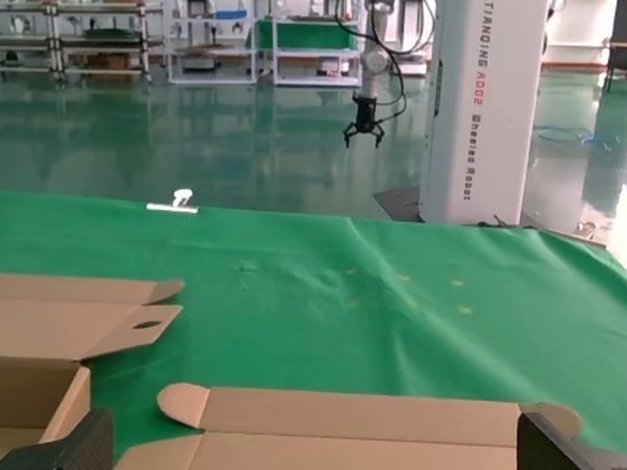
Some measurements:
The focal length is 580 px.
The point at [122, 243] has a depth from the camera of 0.70 metres.
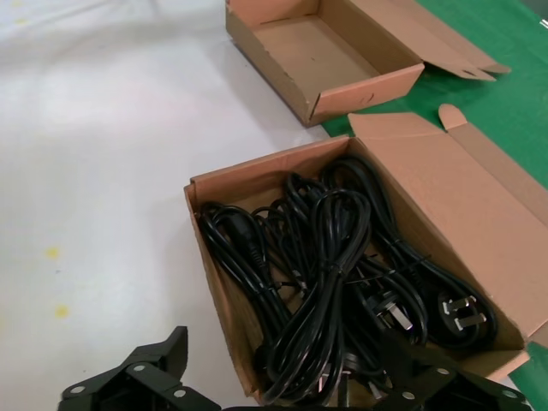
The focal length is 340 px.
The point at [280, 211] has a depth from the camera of 0.34 metres.
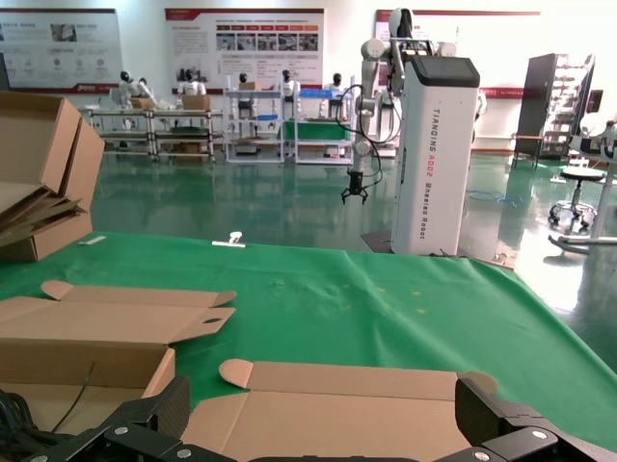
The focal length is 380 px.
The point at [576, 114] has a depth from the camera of 4.72 metres.
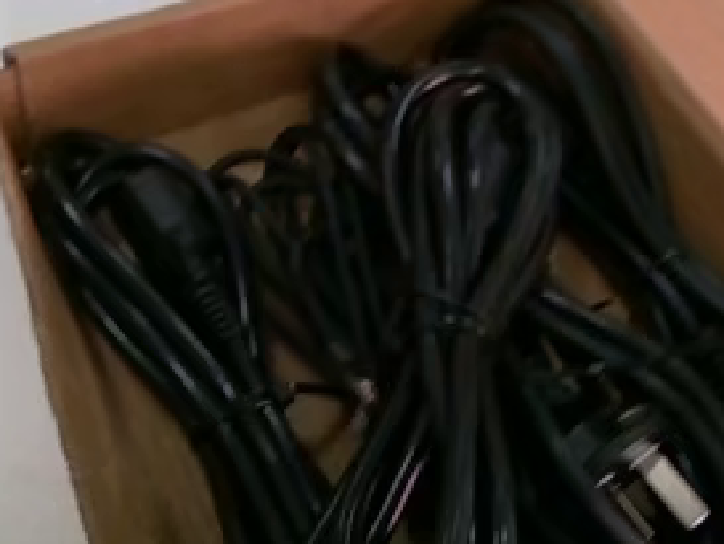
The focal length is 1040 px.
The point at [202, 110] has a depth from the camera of 0.34 metres.
